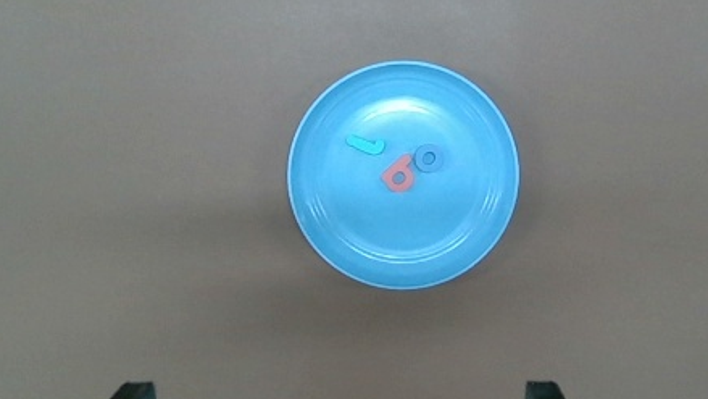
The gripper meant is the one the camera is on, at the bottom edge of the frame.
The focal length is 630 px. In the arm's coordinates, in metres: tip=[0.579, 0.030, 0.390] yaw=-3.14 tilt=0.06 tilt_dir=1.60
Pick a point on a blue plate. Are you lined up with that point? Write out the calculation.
Blue plate: at (403, 168)
Spot straight below the gripper: (370, 165)
Gap right in the picture ≈ 0.030 m
Gap up in the picture ≈ -0.004 m
Picture right, in the arm's axes = (cos(yaw), sin(yaw)) = (cos(-3.14), sin(-3.14)) = (-1.000, -0.002)
Picture up, in the arm's axes = (-sin(yaw), cos(yaw)) = (0.002, -1.000)
Move = gap right * picture right + gap up * picture up = 0.030 * (-1.000, -0.002) + (-0.004) * (0.002, -1.000) = (-0.030, 0.004) m
Target = tip + move = (0.579, 0.030) + (-0.030, 0.004) = (0.549, 0.034) m
Distance to move = sqrt((-0.030)^2 + 0.004^2) = 0.030 m
Lined up (within 0.02 m)? 0.030 >= 0.02, so no
